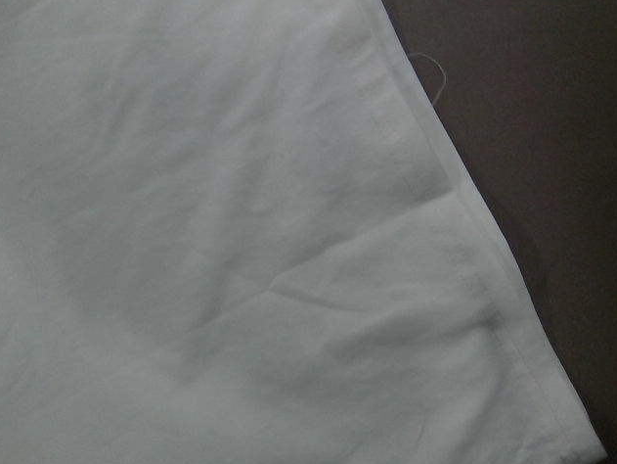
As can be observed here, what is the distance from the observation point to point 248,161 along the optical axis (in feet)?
0.821

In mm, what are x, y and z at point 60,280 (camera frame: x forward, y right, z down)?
(264, -145, 28)

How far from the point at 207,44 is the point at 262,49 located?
0.108 feet

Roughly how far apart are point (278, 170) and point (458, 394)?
6.00 inches

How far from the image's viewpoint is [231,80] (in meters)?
0.256

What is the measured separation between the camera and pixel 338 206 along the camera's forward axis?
0.245 meters

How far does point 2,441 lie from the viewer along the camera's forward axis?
27.5 centimetres

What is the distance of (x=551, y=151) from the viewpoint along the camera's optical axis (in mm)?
233

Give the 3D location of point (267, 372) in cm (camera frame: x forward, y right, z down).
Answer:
(24.7, -2.2, 7.7)

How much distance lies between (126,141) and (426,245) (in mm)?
179

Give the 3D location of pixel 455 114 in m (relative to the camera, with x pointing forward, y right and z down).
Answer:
(0.240, 0.078, -0.063)

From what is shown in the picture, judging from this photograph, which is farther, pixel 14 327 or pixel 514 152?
pixel 14 327

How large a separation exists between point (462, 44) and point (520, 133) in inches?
2.22

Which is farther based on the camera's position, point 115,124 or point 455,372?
point 115,124

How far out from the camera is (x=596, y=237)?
0.229m

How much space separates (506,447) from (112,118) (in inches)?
11.09

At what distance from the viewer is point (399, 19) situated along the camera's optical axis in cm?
24.6

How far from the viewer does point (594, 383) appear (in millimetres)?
228

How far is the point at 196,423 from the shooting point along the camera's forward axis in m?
0.248

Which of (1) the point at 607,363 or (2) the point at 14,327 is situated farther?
(2) the point at 14,327

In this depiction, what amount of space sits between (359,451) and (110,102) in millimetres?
243
